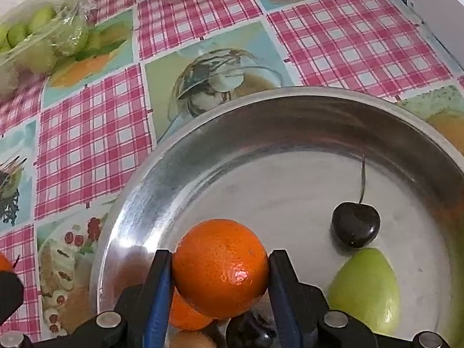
If you sort the tangerine located at (220,262) and the green fruit located at (364,291) by negative x ascending, which is at index 0, the tangerine located at (220,262) or the green fruit located at (364,291)?

the green fruit

Someone behind the camera has a finger on the tangerine located at (220,262). Should I tell them to slide it right or left to reach the green fruit located at (364,291)?

right

